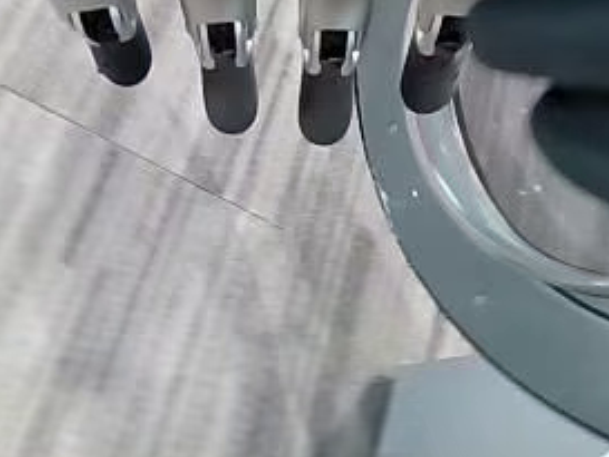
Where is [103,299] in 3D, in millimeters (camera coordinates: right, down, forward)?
(-171, 60, 594)

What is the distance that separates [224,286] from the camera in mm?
657

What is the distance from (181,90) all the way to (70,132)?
4.68 inches

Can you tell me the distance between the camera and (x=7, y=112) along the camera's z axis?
58.3 centimetres

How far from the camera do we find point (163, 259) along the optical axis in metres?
0.630

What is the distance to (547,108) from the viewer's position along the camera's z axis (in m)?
0.080

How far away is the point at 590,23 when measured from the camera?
6.2 centimetres

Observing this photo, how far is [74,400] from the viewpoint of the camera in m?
0.567

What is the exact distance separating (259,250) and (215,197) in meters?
0.069

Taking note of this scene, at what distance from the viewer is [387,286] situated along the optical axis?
0.766 m

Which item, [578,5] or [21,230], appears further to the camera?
[21,230]

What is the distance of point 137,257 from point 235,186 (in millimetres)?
124

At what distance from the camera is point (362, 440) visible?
25.13 inches

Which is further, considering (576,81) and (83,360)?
(83,360)

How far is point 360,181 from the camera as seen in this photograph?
77.3 cm

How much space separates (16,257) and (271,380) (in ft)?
0.834

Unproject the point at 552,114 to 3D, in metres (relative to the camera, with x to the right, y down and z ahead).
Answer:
(0.028, -0.013, 0.080)

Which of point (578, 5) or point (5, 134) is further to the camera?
point (5, 134)

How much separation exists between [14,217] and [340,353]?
0.337 m

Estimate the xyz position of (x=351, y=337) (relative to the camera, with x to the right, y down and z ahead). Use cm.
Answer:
(4.8, 11.2, 72.3)
